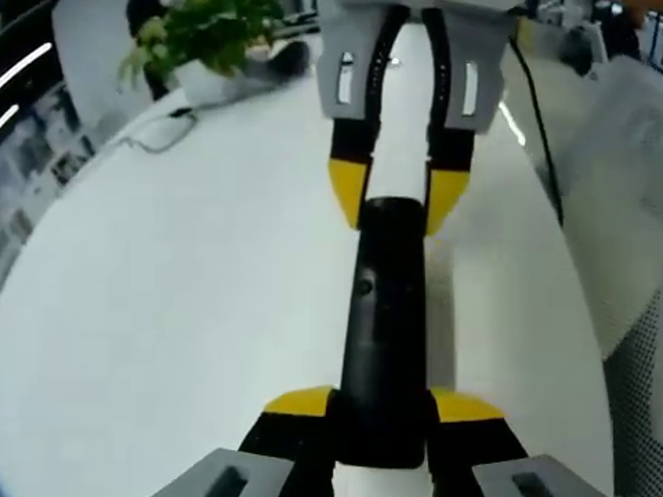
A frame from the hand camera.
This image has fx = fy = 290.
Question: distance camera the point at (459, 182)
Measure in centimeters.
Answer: 13.8 cm from the camera.

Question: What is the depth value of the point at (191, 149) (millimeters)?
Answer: Depth: 445 mm.

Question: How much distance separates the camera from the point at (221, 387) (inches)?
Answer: The depth is 6.8 in.

